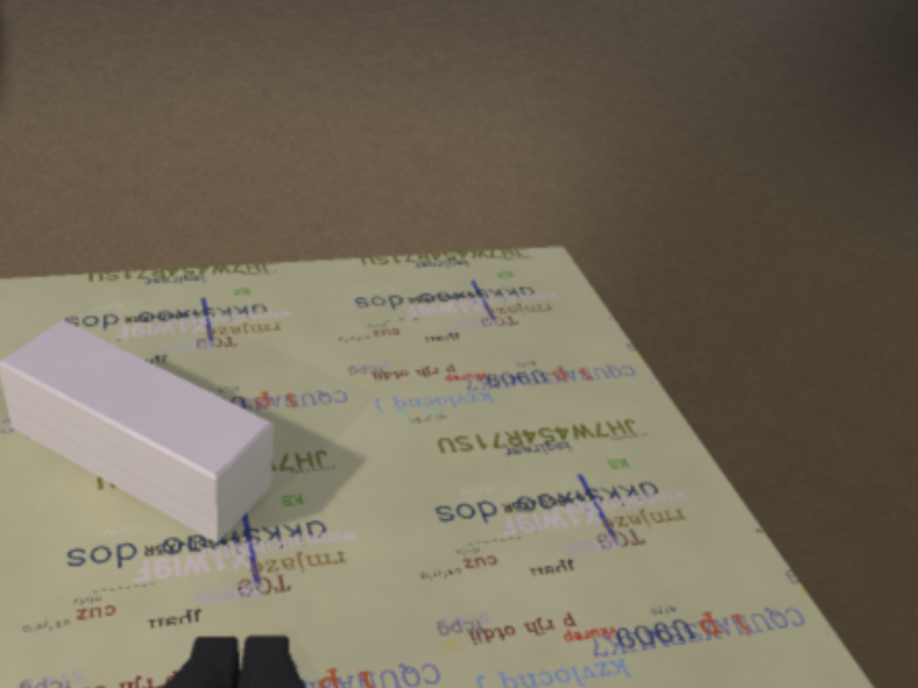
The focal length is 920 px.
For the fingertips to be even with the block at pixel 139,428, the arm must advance 8.9 inches.
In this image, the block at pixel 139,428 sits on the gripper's left.
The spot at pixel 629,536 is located 11.4 inches from the end effector's fingertips.
